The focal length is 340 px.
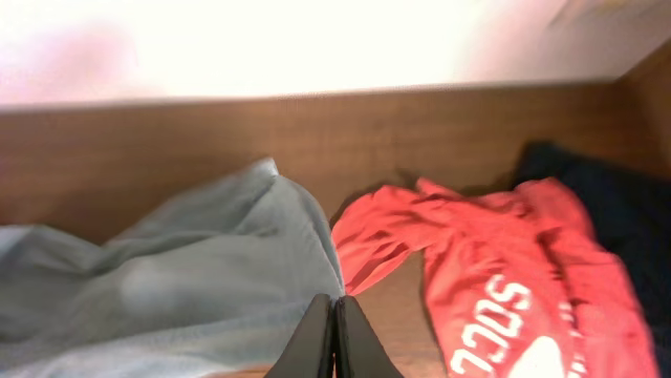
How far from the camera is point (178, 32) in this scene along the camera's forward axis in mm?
440

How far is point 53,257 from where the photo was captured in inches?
18.38

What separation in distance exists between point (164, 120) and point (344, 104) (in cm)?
30.0

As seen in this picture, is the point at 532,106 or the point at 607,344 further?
the point at 532,106

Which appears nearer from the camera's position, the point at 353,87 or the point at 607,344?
the point at 607,344

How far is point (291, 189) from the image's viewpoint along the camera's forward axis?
1.634 ft

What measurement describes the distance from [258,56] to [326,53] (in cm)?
9.9

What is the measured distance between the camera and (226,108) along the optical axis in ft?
1.870

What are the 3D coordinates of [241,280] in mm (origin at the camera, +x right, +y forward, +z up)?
(-115, 429, -117)

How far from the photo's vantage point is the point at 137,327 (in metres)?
0.407

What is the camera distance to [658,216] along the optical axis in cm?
49.8

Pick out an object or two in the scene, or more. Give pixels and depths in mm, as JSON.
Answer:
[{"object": "dark navy garment", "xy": [629, 189], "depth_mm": 517}]

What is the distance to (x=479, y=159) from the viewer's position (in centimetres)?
54.9

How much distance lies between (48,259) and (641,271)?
817mm

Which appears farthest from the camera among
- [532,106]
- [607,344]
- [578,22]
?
[532,106]

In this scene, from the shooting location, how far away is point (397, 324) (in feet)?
1.477

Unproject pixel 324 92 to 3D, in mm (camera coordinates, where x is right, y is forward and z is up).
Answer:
(-14, 584, 164)

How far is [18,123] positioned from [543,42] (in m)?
0.845
